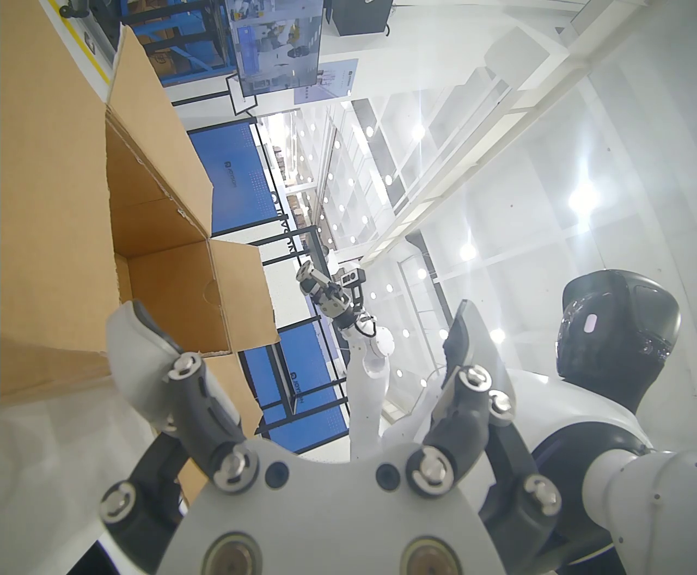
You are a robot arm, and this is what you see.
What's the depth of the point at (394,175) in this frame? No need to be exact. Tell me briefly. I'd say 546 cm.
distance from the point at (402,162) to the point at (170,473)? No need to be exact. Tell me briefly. Around 598 cm.
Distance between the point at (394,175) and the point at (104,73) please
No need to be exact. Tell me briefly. ~485 cm
